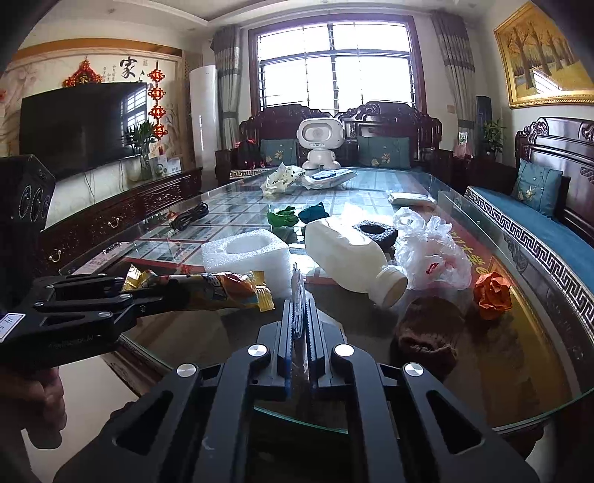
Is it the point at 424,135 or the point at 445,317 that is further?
the point at 424,135

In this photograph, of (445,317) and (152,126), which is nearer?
(445,317)

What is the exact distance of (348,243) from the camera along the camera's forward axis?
23.2 centimetres

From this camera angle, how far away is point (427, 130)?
1.739m

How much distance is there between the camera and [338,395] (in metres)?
0.065

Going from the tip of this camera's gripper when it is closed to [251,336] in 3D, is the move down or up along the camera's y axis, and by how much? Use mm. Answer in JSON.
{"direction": "down", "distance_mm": 42}

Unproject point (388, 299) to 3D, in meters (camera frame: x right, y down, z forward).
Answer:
(0.084, 0.046, 0.193)

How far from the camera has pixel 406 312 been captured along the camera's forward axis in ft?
0.628

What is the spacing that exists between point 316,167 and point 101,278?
1187mm

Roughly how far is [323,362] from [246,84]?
3004 mm

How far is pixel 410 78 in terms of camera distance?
170.5cm

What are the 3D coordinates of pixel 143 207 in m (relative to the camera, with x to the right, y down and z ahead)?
(-1.142, -0.316, 1.417)

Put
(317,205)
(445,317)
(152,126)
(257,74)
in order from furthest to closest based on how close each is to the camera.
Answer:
(257,74) → (152,126) → (317,205) → (445,317)

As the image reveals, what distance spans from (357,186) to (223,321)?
676 millimetres

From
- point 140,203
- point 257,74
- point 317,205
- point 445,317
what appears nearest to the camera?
point 445,317

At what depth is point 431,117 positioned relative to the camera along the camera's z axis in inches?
68.63

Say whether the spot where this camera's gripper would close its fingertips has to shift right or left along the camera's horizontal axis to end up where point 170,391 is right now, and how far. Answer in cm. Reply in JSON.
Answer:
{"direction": "left", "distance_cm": 4.1}

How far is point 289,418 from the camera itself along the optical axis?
120 millimetres

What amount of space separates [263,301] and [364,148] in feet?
7.167

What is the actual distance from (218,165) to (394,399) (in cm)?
231.8

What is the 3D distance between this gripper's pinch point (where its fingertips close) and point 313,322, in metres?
0.032

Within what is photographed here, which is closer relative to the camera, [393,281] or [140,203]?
[393,281]

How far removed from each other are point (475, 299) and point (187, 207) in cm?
71.2

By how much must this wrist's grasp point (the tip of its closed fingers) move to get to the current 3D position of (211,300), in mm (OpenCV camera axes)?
(-57, -3, 13)

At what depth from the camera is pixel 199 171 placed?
1.974m

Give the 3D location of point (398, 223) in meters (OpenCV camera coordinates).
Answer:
(0.118, -0.030, 0.244)

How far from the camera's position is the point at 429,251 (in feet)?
0.706
